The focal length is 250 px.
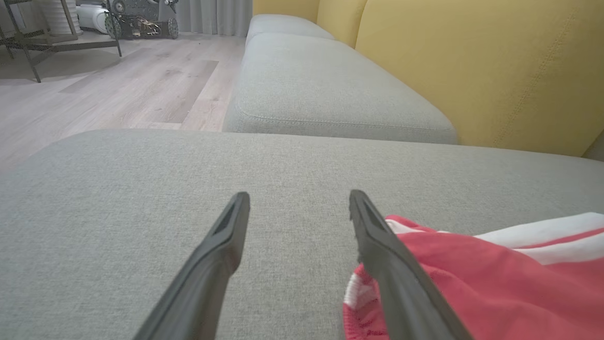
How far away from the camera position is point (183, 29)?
3.156m

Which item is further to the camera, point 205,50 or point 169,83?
point 205,50

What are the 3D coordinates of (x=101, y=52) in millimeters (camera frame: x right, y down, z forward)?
(-1641, -970, 2010)

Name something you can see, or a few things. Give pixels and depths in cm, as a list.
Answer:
- metal-legged table (29,10): 213.6 cm
- waistband (463,285): 15.8 cm

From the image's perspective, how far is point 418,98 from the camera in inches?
27.61

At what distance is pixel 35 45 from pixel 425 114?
8.226 ft

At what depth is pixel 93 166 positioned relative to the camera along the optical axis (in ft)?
0.899

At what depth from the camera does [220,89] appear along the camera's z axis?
1590mm

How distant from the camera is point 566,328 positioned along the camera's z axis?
0.458 feet

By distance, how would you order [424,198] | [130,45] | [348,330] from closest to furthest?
1. [348,330]
2. [424,198]
3. [130,45]

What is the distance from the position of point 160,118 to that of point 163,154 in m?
1.025

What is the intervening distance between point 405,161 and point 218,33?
3.603m

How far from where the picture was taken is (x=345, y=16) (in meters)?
1.586

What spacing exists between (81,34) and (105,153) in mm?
3224

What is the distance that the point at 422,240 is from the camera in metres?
0.177

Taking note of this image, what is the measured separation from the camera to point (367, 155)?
35.8cm

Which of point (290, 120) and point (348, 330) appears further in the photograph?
point (290, 120)

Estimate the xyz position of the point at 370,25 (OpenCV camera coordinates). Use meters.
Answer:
(0.339, -0.721, 1.268)
